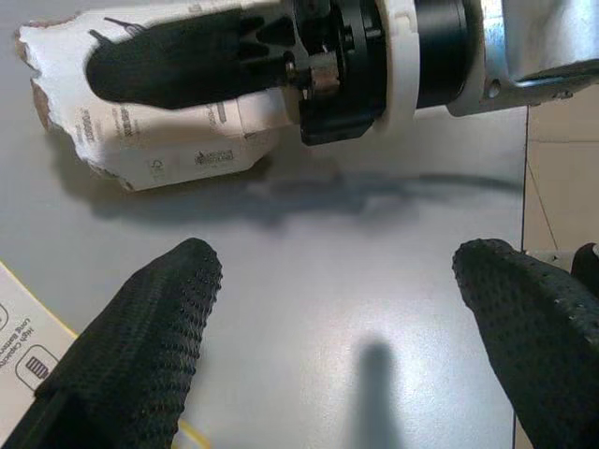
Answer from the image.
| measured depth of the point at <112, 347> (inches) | 2.4 |
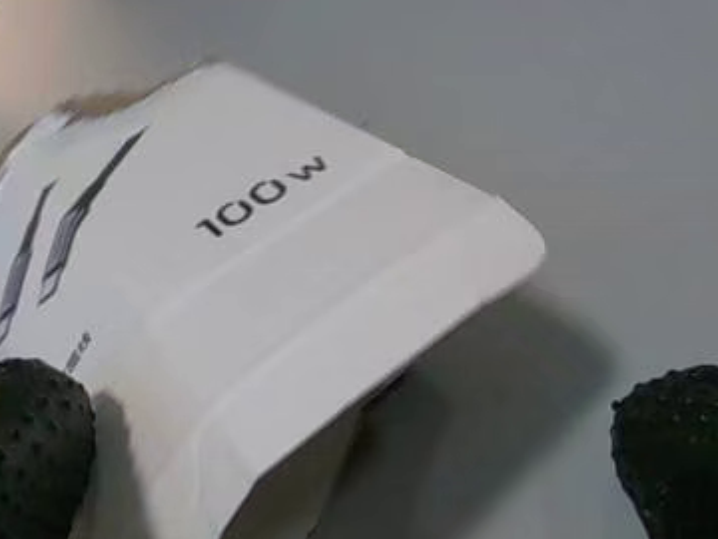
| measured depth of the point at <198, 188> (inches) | 5.3 |
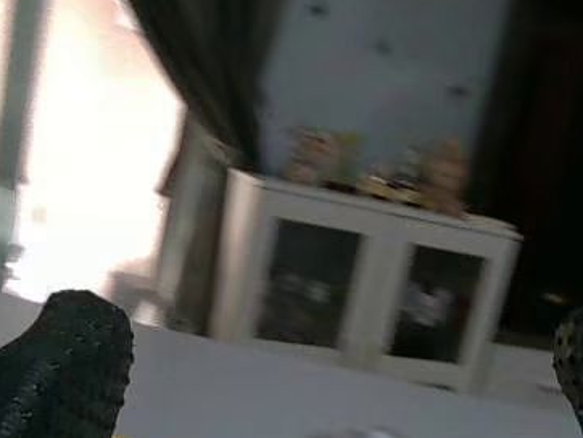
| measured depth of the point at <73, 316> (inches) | 3.3 |
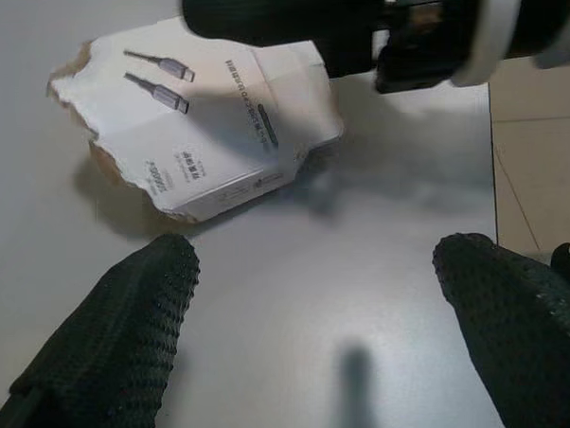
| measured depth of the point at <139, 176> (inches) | 6.1 |
